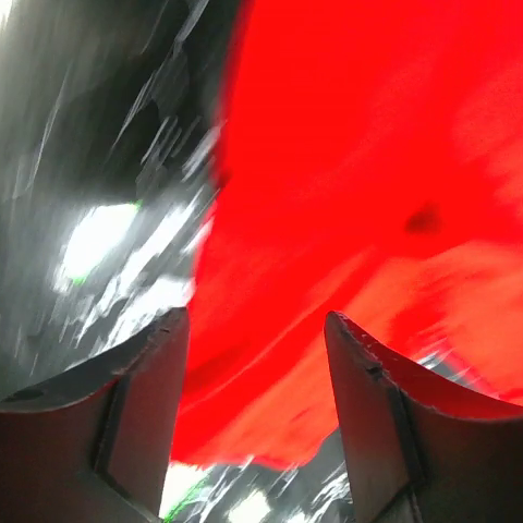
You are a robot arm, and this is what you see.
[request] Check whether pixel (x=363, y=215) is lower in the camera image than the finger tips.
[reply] No.
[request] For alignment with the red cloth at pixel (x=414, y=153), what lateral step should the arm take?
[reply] 8.1 centimeters to the right, approximately.
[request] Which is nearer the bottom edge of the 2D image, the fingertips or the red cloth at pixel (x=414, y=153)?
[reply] The fingertips are closer to the bottom edge than the red cloth at pixel (x=414, y=153).
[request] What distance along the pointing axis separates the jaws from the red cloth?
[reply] 10.6 centimeters ahead.
